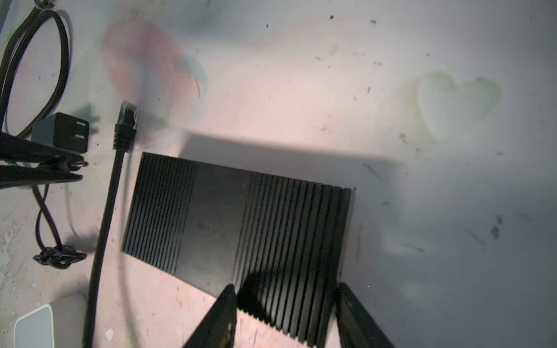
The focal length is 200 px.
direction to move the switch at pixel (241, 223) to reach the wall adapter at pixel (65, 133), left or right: left
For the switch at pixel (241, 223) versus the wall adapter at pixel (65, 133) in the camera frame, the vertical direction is down.
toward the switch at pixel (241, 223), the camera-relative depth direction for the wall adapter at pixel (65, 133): closer
